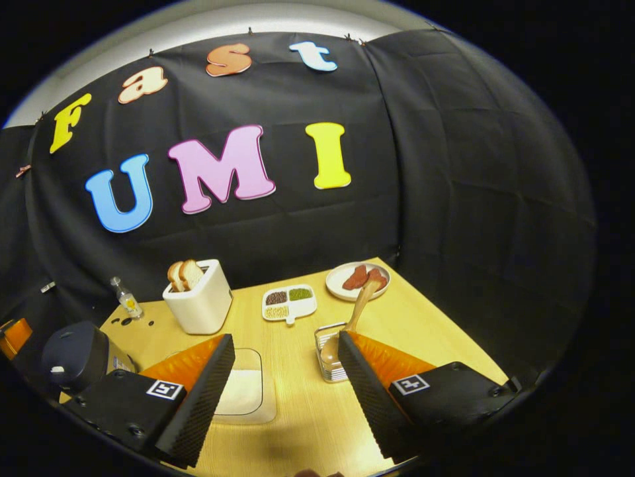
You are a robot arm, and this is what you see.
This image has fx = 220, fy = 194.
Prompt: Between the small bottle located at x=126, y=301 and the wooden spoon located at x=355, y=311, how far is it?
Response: 735 millimetres

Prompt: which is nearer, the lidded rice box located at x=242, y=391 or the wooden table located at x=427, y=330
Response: The lidded rice box

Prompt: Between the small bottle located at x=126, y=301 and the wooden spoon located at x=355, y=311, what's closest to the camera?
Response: The wooden spoon

